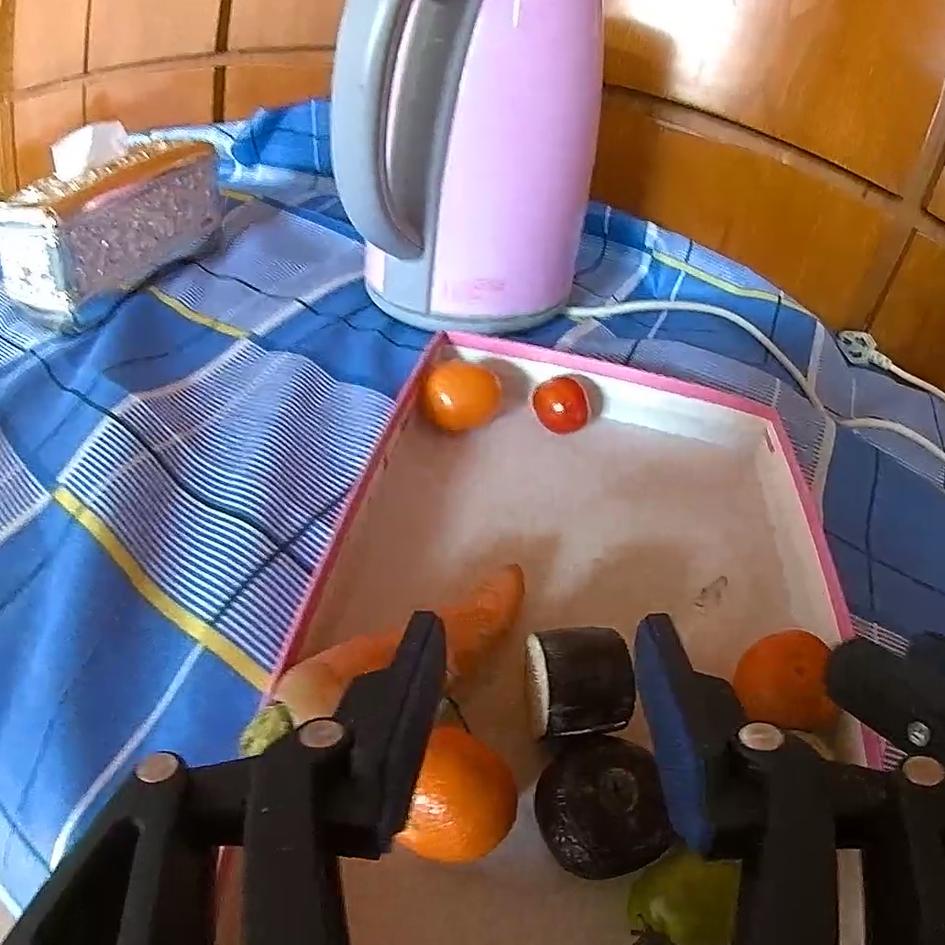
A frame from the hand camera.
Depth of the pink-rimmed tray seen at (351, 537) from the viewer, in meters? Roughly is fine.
0.19 m
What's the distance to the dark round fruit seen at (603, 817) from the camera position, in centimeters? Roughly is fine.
13 cm
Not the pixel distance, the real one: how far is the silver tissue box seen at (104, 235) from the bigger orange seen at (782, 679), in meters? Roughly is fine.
0.45 m
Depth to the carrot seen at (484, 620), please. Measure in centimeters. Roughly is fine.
17 cm
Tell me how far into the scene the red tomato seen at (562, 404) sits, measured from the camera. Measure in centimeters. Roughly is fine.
27 cm
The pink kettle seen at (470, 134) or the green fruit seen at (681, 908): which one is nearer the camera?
the green fruit
